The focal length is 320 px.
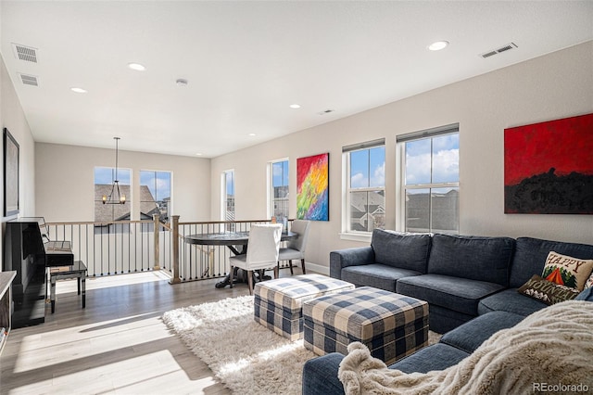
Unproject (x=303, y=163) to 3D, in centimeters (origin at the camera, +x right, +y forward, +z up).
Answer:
(13, 598, 63)

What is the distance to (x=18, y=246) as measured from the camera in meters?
3.22

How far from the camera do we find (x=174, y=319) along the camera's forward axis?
10.8 ft

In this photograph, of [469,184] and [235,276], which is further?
[235,276]

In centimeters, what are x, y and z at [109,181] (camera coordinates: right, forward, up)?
(-480, 820, 42)

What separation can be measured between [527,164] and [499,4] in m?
1.58

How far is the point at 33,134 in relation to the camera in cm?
646

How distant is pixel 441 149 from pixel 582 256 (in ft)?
6.23

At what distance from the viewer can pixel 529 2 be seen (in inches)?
88.7

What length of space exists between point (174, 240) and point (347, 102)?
3.32 m

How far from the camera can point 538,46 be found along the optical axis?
2871 mm

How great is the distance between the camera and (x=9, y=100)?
11.8 feet

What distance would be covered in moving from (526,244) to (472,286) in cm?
63

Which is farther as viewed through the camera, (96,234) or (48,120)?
(96,234)

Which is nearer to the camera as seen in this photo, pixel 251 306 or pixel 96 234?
pixel 251 306

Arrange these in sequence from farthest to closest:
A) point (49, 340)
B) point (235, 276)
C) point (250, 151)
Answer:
point (250, 151) > point (235, 276) > point (49, 340)

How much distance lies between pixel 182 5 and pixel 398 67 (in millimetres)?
2129

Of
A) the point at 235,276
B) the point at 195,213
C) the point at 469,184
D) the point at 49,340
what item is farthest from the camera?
the point at 195,213

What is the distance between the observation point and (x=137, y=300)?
402cm

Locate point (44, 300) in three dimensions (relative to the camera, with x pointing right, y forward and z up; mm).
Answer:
(-2752, 3492, -1130)

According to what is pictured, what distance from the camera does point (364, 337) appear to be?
2.09 m

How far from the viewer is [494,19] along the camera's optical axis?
244 centimetres

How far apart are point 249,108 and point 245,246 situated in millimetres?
2070
